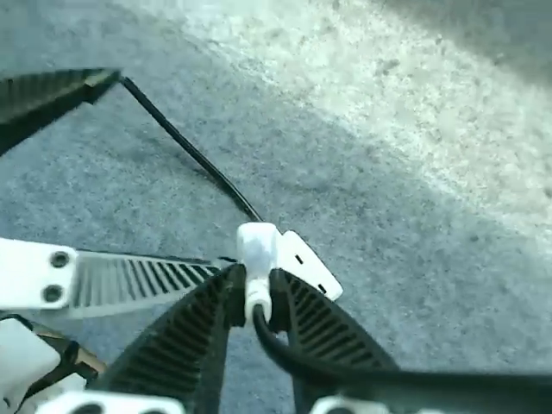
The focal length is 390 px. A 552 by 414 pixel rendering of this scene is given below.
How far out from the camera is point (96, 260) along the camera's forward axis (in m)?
0.155

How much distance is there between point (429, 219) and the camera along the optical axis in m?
0.241

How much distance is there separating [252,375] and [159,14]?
0.811ft

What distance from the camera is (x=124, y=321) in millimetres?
250

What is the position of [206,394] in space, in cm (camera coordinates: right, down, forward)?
(-1.6, 3.9, 8.2)

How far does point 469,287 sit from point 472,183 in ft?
0.209

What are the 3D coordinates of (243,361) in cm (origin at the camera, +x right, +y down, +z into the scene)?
(-2.6, 9.6, 24.2)

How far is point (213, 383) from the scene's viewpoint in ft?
0.290

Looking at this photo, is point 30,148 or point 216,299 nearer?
point 216,299

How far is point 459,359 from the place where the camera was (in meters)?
0.233

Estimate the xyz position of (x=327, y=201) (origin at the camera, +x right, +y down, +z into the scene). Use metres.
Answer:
(0.027, -0.004, 0.247)

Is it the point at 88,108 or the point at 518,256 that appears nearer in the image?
the point at 518,256

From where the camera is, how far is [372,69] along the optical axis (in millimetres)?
253

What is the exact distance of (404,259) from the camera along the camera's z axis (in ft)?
0.787

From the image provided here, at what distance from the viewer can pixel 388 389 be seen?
71mm

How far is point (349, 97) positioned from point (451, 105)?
64mm

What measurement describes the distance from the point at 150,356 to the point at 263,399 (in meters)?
0.175

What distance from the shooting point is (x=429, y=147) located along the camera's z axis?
0.805ft

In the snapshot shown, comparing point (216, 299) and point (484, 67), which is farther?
point (484, 67)

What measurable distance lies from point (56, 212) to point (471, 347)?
0.276m

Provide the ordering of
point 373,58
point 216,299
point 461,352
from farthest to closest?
point 373,58, point 461,352, point 216,299

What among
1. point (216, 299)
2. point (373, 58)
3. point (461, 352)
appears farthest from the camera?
point (373, 58)

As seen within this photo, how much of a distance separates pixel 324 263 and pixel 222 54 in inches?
6.06
